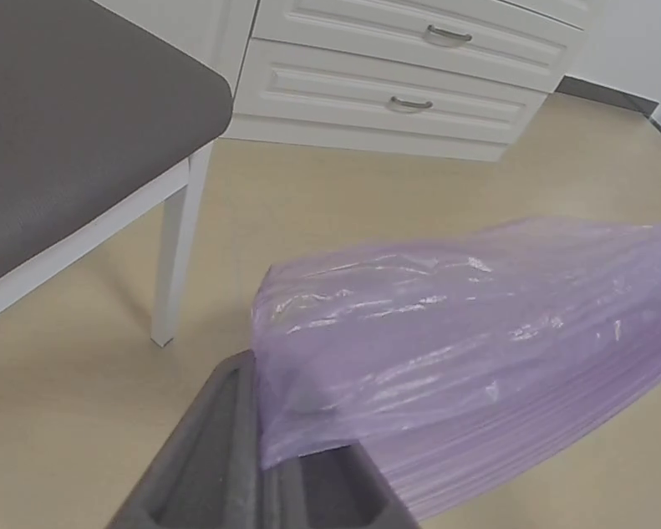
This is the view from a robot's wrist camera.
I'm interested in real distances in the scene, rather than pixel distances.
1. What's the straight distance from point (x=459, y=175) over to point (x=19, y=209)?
108.8 centimeters
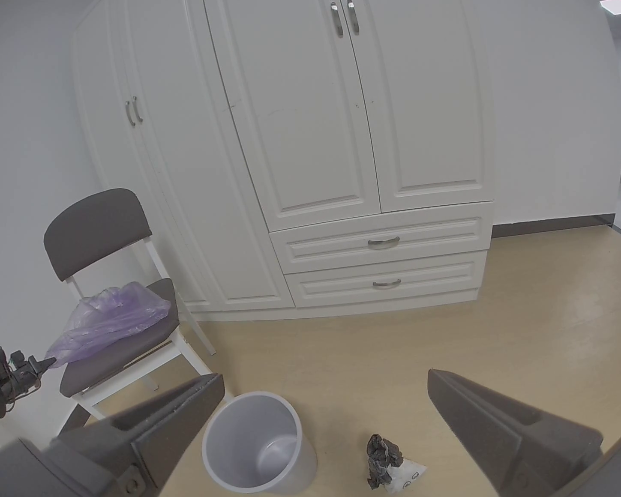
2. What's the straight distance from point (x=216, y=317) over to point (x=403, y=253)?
97.2 centimeters
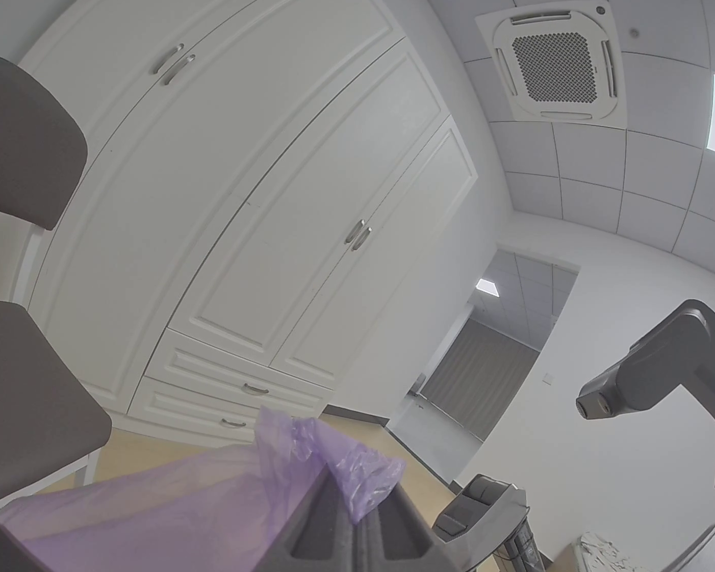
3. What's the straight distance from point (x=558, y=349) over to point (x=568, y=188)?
151.7 centimeters
